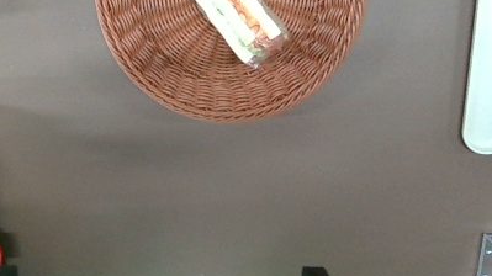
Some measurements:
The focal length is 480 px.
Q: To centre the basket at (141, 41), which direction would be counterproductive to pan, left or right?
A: right
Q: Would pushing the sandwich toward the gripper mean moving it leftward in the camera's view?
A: yes
